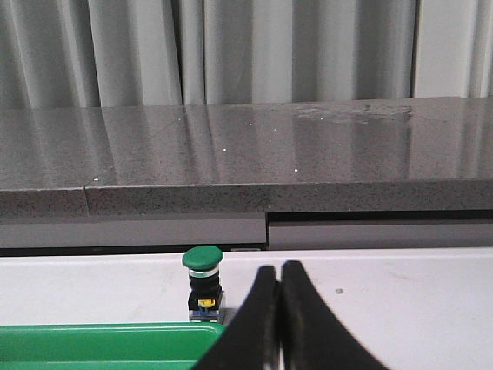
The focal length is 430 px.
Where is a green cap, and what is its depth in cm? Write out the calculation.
Position in the image: (202, 258)
Endpoints: (183, 258), (222, 258)
Span in the image = 222 - 183 = 39 px
Actual span ~ 3.8 cm
Depth = focal length * actual span / span in the image = 430 * 3.8 / 39 = 41.9 cm
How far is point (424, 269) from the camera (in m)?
0.519
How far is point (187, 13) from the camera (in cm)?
107.0
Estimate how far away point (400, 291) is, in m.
0.478
